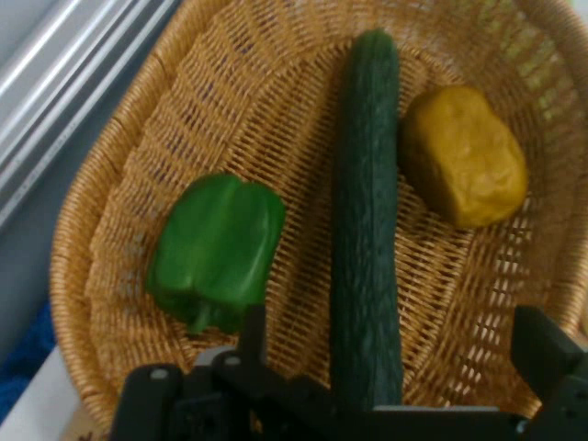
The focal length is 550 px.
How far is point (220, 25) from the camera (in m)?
0.361
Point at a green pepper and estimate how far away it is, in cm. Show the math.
Position in the image: (211, 264)
Opposite edges: (190, 333), (239, 180)
Apparent size = √((239 - 190)² + (333 - 180)²) = 161 px
Real size ≈ 8.9 cm
Depth = focal length · real size / apparent size = 550 · 8.9 / 161 = 30.4 cm
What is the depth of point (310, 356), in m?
0.328
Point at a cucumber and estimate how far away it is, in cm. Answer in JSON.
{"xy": [366, 360], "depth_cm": 26.5}
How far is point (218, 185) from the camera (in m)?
0.301
